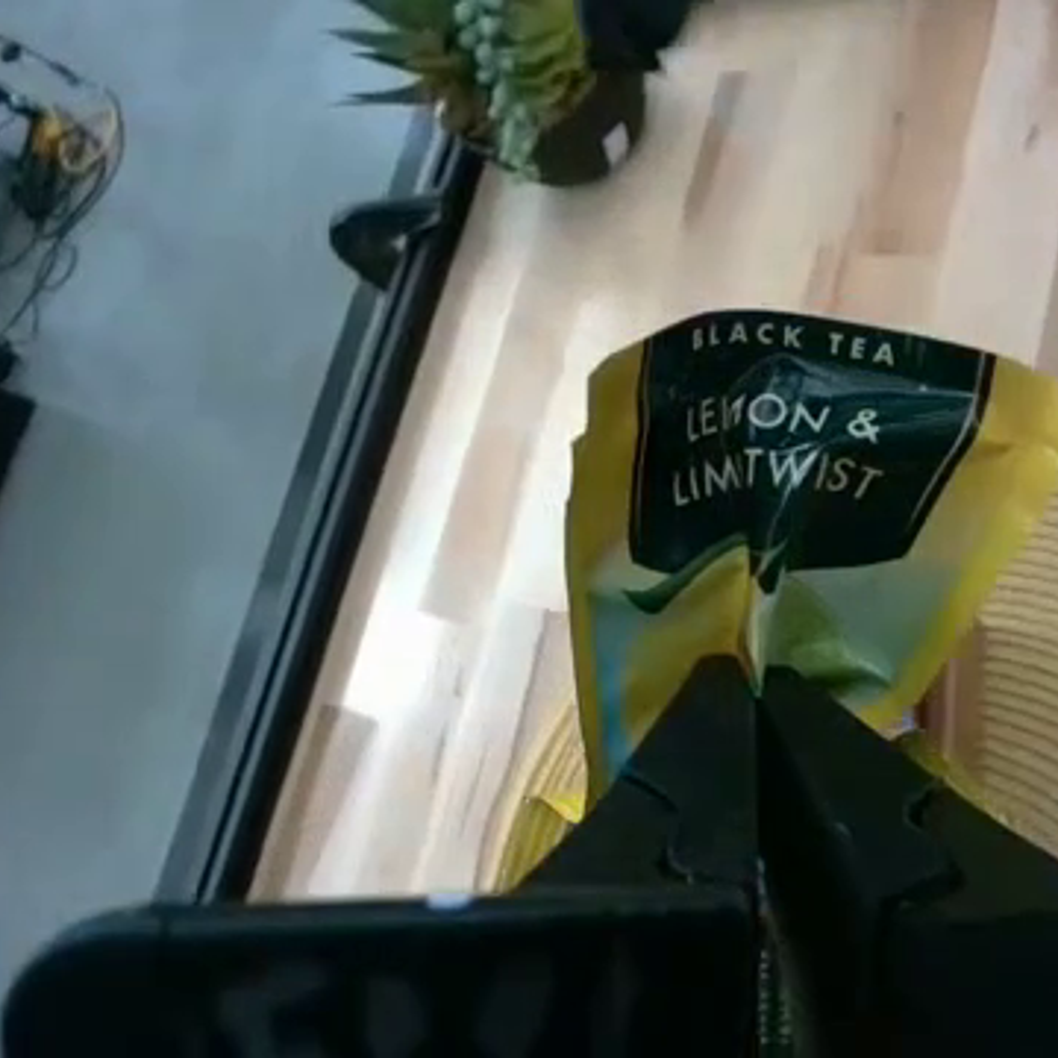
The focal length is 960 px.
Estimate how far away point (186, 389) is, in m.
2.140
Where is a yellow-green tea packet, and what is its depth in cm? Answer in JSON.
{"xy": [821, 456], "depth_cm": 9.8}
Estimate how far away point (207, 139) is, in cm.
242.2
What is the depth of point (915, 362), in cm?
9.7
